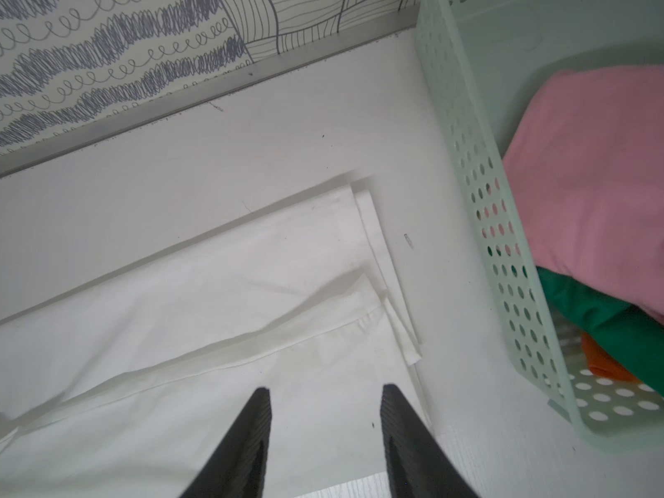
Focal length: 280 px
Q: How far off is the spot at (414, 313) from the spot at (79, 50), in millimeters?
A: about 375 millimeters
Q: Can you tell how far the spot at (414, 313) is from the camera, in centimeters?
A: about 26.8 centimeters
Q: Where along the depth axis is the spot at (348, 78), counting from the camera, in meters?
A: about 0.287 meters
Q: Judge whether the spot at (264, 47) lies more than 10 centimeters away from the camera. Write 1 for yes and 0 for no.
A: 1
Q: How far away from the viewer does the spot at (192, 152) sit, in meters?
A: about 0.300 meters
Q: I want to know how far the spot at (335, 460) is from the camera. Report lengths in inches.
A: about 10.5 inches
